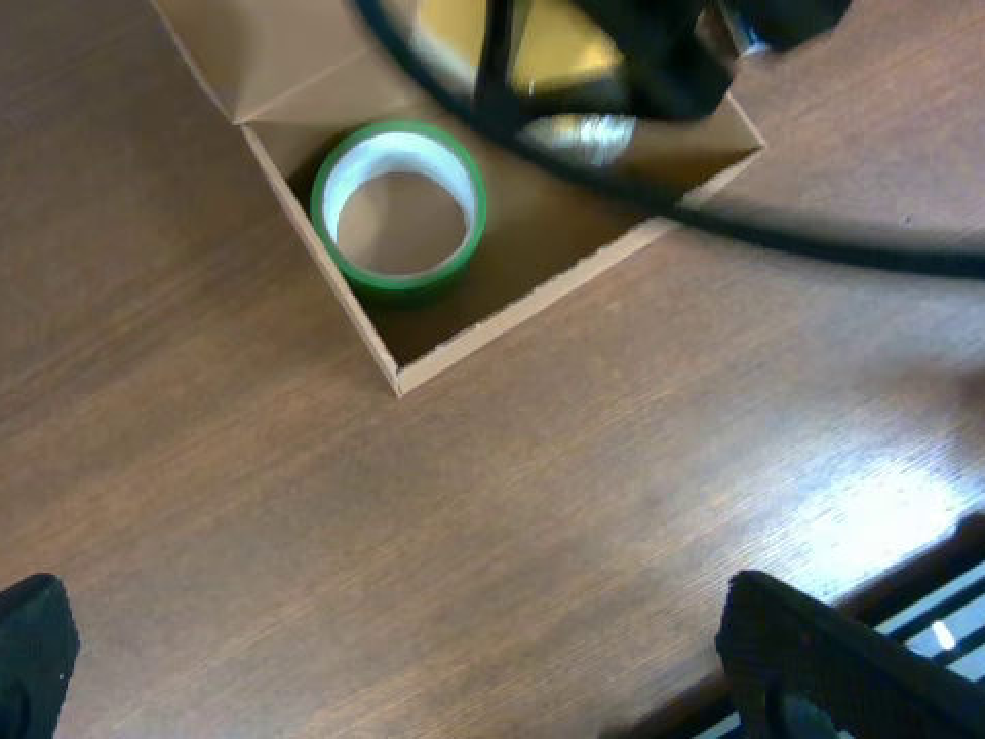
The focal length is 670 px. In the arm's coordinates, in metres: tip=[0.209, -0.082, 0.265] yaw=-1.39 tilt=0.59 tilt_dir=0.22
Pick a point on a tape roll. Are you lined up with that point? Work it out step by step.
Tape roll: pixel (397, 146)
Going straight down, the gripper lands at: (419, 499)
Error right in the picture ≈ -0.012 m
Error up in the picture ≈ 0.189 m
Picture right, in the arm's axes = (cos(yaw), sin(yaw)) = (cos(-1.39), sin(-1.39)) = (0.180, -0.984)
Picture up, in the arm's axes = (-sin(yaw), cos(yaw)) = (0.984, 0.180)
Move = error right × picture right + error up × picture up = -0.012 × (0.180, -0.984) + 0.189 × (0.984, 0.180) = (0.184, 0.046) m
New position = tip + move = (0.209, -0.082) + (0.184, 0.046) = (0.393, -0.036) m
Length of the move = √(0.184² + 0.046²) = 0.190 m
Lined up (within 0.02 m)? 0.190 ≥ 0.02, so no
